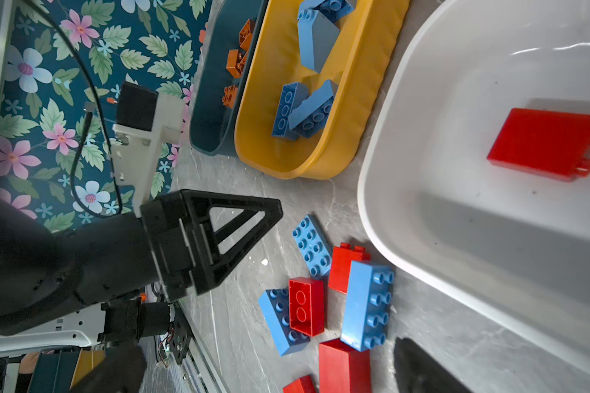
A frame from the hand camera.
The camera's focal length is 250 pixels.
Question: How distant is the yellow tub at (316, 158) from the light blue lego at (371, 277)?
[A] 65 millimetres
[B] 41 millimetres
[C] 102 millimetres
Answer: [C]

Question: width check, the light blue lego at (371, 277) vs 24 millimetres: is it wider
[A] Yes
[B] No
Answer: [A]

